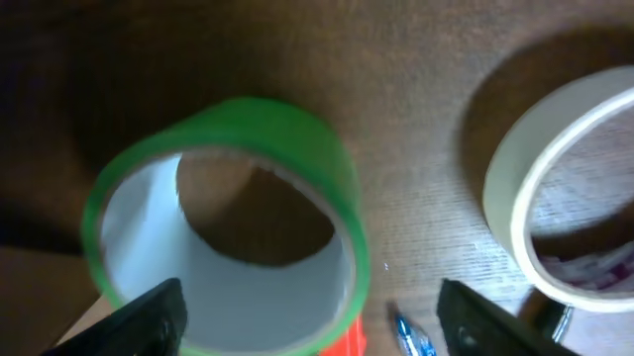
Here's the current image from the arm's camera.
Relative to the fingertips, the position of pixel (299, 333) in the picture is lower.
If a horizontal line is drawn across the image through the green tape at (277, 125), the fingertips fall below it.
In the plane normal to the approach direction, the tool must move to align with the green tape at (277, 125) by 1.1 centimeters to the left and 4.4 centimeters up.
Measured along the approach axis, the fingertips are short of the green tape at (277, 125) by 2.6 centimeters.
